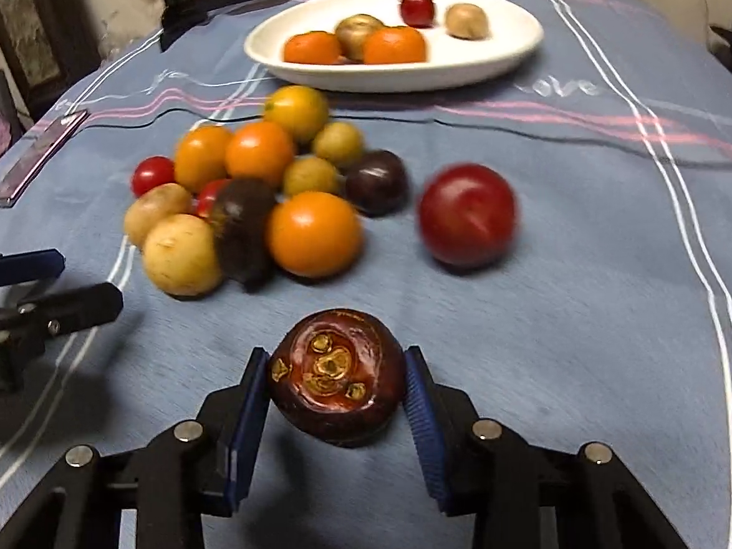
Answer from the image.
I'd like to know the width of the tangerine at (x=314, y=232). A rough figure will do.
37 millimetres
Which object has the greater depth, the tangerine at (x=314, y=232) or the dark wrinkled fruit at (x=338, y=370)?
the tangerine
